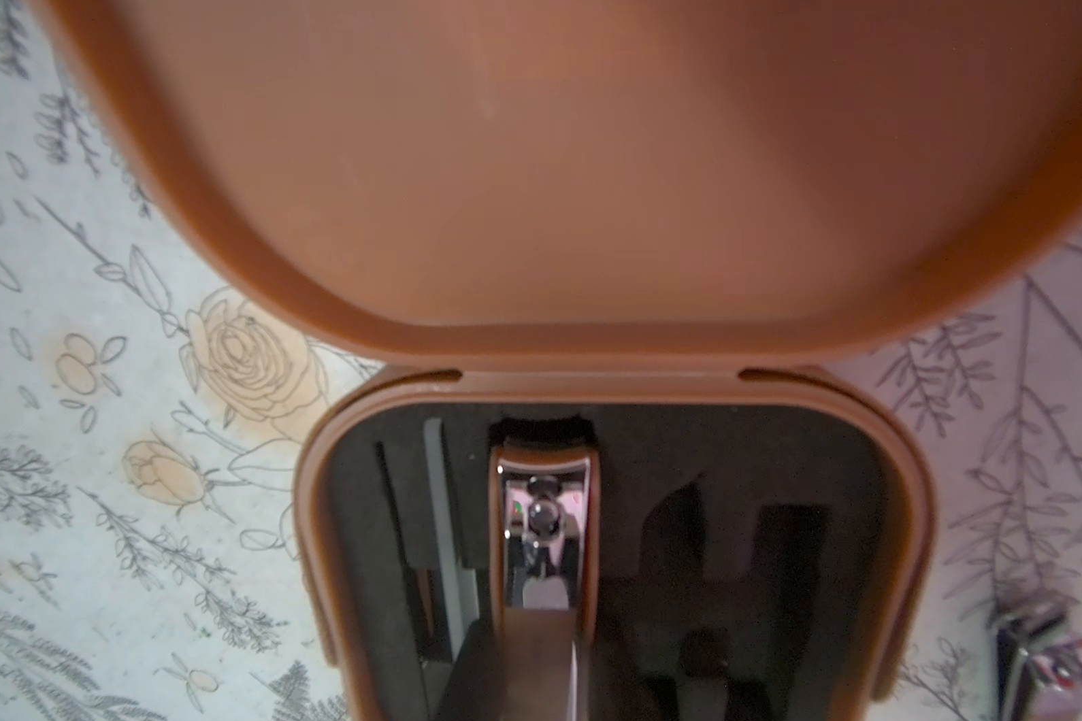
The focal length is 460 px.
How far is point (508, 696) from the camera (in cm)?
9.2
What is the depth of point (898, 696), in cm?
11.3
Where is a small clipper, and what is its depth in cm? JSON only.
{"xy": [542, 483], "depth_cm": 8.0}
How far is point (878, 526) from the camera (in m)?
0.084
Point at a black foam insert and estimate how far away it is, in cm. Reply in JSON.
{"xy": [710, 582], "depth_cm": 9.1}
